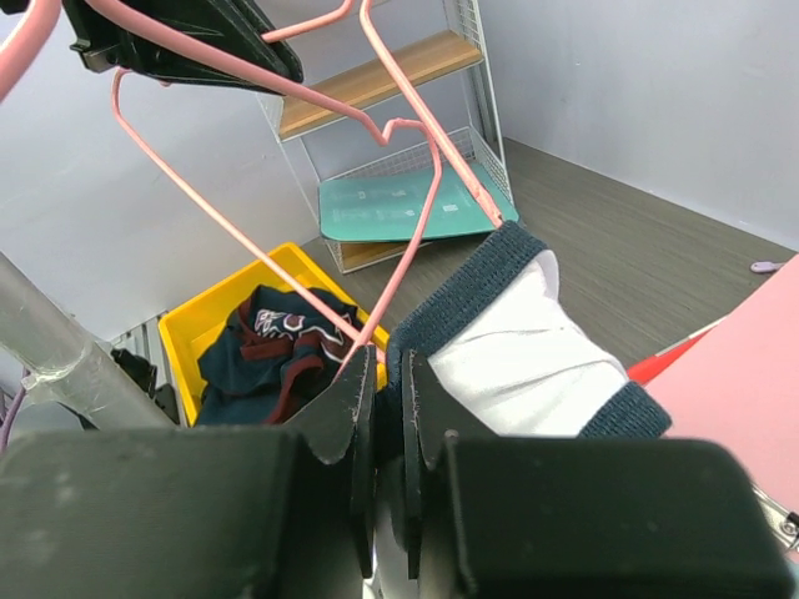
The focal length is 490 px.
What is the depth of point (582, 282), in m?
0.633
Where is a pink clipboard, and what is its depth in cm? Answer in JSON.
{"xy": [728, 393], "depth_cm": 44.0}
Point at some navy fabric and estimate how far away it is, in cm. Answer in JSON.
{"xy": [276, 355], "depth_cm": 58.8}
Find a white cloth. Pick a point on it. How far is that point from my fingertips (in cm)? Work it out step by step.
Where the fingertips would meet: pixel (392, 358), depth: about 14.9 cm
White cloth: pixel (522, 367), depth: about 14.1 cm
Ahead = object depth - fingertip depth = 14.1 - 14.9 = -0.8 cm
Right of the fingertips: about 3.8 cm
Down from the fingertips: about 0.2 cm
Distance = sqrt(ahead^2 + right^2 + down^2) = sqrt((-0.8)^2 + 3.8^2 + 0.2^2) = 3.9 cm
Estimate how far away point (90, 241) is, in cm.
78.5
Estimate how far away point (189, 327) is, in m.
0.774
